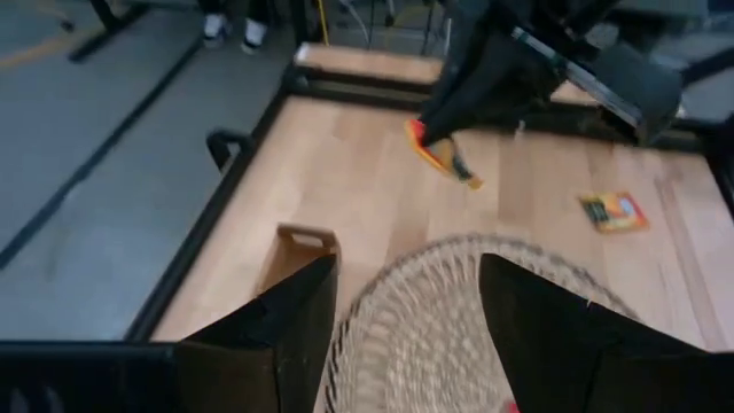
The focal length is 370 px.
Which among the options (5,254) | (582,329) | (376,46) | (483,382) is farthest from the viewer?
(376,46)

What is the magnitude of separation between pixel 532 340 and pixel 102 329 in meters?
1.534

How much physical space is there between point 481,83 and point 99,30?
3.036m

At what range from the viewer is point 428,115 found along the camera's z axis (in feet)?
0.825

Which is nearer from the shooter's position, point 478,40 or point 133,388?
point 133,388

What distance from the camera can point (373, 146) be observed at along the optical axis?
0.607m

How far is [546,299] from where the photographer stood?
2.95 inches

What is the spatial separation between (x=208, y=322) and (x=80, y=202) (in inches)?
60.48

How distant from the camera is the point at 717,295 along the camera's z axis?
1.473 feet

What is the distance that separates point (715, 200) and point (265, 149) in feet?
2.235

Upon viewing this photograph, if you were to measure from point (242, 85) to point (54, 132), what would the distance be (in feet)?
3.064

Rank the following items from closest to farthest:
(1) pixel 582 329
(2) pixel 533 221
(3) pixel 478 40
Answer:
(1) pixel 582 329 → (3) pixel 478 40 → (2) pixel 533 221

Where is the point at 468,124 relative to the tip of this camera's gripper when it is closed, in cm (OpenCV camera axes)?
(5.4, -7.5, 13.2)

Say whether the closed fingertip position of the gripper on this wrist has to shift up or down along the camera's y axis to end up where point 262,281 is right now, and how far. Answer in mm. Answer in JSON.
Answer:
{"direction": "down", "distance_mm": 61}

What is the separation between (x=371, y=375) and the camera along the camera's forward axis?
0.394 meters

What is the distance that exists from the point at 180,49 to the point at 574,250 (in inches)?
98.79

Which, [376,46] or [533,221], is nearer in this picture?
[533,221]

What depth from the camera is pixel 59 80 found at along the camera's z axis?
206.1cm

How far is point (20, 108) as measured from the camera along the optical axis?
1.915 m

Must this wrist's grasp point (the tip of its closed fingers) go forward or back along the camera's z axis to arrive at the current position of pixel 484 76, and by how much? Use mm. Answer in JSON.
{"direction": "forward", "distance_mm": 116}

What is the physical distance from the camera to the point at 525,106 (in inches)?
9.48

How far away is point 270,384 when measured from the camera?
0.205ft

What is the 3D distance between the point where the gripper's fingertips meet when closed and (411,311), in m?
0.344

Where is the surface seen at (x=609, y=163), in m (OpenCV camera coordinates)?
(0.376, -0.073, 0.580)

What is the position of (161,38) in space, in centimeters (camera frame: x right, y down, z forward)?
(-132.9, -109.0, 233.6)

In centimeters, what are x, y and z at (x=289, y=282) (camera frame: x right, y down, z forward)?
(-1.9, 1.7, 8.6)
